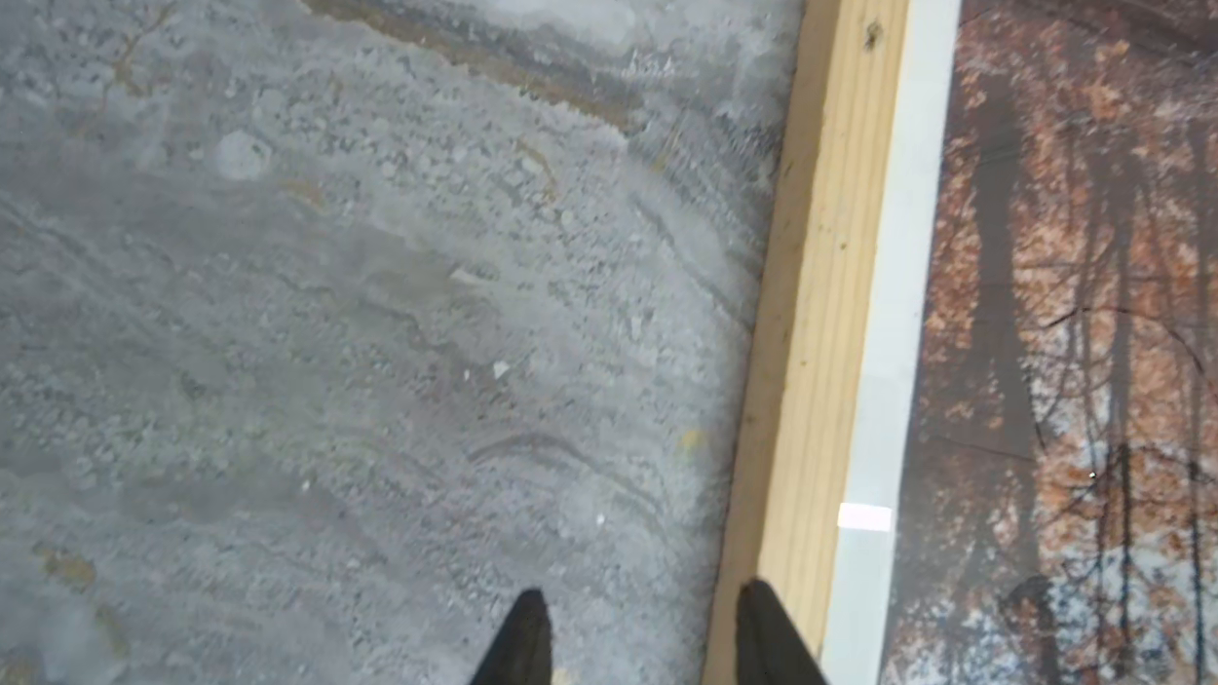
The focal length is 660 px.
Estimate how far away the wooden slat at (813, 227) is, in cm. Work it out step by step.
Actual span ~ 2.6 cm
Opposite edges: (773, 222), (875, 237)
Apparent span = sqrt((875 - 773)**2 + (237 - 222)**2) = 103 px
Depth = focal length * actual span / apparent span = 660 * 2.6 / 103 = 16.7 cm
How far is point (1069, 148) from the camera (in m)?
0.195
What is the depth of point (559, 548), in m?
0.155
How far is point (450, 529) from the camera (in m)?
0.148
